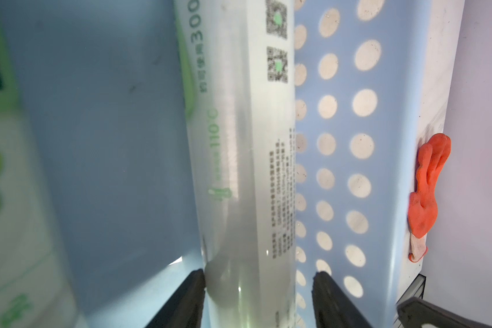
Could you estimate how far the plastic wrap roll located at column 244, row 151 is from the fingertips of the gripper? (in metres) approx. 0.063 metres
